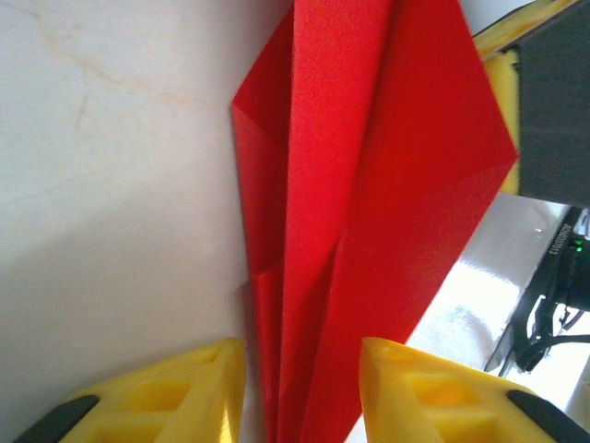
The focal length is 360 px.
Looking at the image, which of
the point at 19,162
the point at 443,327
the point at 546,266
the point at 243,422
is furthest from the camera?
the point at 546,266

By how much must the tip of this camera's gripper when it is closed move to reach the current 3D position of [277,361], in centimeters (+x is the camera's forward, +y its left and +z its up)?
(0.5, 0.6, -0.3)

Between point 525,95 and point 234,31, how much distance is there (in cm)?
7.1

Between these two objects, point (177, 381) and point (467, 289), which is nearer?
point (177, 381)

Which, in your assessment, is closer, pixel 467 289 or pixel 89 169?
pixel 89 169

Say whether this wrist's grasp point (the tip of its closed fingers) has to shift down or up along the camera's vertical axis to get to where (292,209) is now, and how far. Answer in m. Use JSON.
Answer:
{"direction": "up", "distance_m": 0.038}

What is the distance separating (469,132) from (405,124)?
15mm

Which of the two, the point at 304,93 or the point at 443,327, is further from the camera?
the point at 443,327

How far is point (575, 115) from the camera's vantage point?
0.09 metres

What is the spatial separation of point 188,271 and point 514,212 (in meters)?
0.23

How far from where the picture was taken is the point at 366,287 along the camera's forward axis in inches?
3.84

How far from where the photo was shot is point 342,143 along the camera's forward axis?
8.5cm

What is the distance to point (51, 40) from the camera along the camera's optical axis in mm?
61

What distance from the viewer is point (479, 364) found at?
0.24 meters

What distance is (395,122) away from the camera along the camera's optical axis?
0.09 m

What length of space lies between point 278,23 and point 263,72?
0.049 feet

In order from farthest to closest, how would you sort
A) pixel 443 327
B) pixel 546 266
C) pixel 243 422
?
pixel 546 266, pixel 443 327, pixel 243 422

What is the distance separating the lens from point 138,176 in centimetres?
7.4

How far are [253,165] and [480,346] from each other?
21.5cm

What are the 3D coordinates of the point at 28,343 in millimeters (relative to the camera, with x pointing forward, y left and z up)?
(66, 49, -22)

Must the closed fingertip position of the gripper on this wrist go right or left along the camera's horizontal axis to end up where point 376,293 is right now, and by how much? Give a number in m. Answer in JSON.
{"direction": "right", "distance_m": 0.020}

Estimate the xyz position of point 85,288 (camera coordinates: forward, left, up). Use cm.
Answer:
(7.1, 4.1, -1.3)

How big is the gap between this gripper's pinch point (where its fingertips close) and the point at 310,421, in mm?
26

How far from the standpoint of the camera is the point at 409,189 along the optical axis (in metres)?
0.09

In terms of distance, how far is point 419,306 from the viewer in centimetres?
9.5

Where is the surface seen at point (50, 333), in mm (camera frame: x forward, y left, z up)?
(68, 46, -21)

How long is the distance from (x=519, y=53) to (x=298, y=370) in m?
0.10
